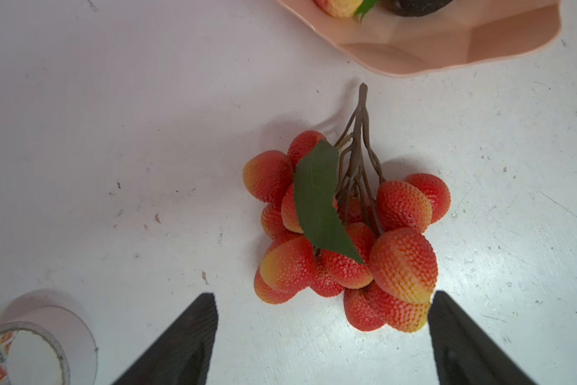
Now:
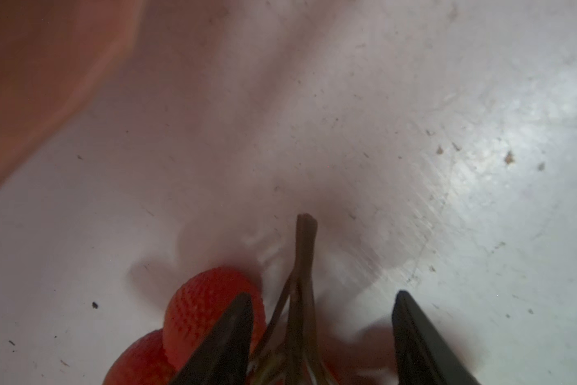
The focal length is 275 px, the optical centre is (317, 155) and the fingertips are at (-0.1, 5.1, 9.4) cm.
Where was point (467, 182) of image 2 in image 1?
[489, 174]
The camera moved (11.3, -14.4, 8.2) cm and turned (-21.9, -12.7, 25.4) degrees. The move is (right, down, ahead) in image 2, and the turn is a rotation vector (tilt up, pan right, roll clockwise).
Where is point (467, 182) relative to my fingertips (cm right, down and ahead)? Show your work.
Match in image 1: (489, 174)
Lens distortion: small
With the camera's turn undone = (489, 174) rotated by (21.9, 12.7, -25.4) degrees = (578, -59)
Disparity in y = -59 - 182 = -241 px
Pixels from centre = -59 - 155 = -214 px
Depth = (focal length * move down - pixels from centre * move ahead) / disparity = (275 * (-14.4) - (-214) * 8.2) / (-241) = (-3960 - (-1754.8)) / (-241) = -2205.2 / (-241) = 9.2 cm
Right of the camera = (x - centre x) * depth / focal length = (467 - 317) * 9.2 / 275 = 5.0 cm
Down from the camera = (y - centre y) * depth / focal length = (182 - 155) * 9.2 / 275 = 0.9 cm
From the fingertips = (right, down, depth) - fingertips = (5.0, 0.9, 9.2) - (-0.1, 5.1, 9.4) = (5.1, -4.2, -0.2) cm
Is that point where the fingertips would close? no
